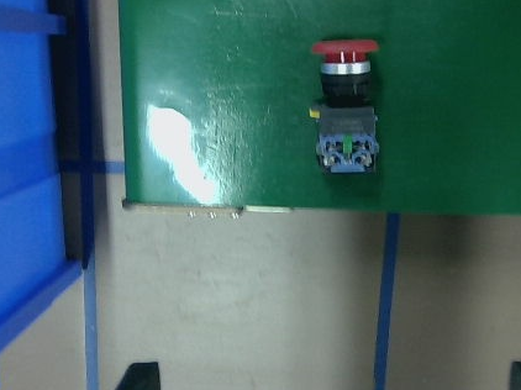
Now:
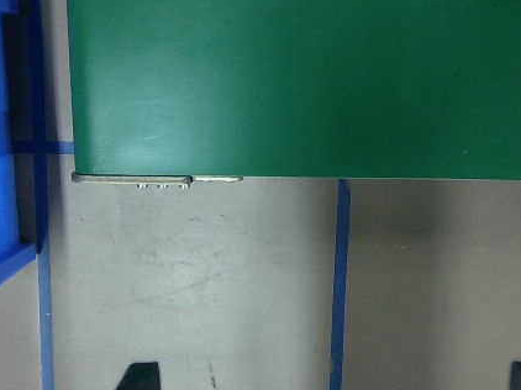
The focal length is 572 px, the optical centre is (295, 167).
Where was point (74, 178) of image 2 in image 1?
[125, 206]
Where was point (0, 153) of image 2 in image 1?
[48, 175]
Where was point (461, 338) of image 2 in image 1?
[505, 363]
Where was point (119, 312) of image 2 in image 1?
[163, 328]
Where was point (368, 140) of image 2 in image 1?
[423, 173]
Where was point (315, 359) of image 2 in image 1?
[357, 379]
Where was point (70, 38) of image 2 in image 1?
[122, 67]
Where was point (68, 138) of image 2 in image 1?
[115, 159]
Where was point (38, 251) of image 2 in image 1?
[84, 268]
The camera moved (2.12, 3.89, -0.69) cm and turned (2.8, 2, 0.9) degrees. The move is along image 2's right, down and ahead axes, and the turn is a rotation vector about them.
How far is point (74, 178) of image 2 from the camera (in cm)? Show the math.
Match in image 1: (125, 206)
Lens distortion: small
With the camera's turn undone = (125, 206) rotated by (-2.8, -2, -0.9) degrees = (103, 238)
Parallax in y = 238 - 178 = 60 px
Pixels from centre = 238 - 167 = 71 px
Depth = (focal length * move down - pixels from centre * move ahead) / parallax = (572 * 3.89 - 71 * (-0.69)) / 60 = (2225.08 - (-48.99)) / 60 = 2274.07 / 60 = 37.9 cm
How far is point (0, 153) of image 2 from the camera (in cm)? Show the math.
Match in image 1: (48, 175)
Lens distortion: small
With the camera's turn undone = (48, 175) rotated by (-2.8, -2, -0.9) degrees = (24, 207)
Parallax in y = 207 - 153 = 54 px
Pixels from centre = 207 - 167 = 40 px
Depth = (focal length * move down - pixels from centre * move ahead) / parallax = (572 * 3.89 - 40 * (-0.69)) / 54 = (2225.08 - (-27.6)) / 54 = 2252.68 / 54 = 41.7 cm
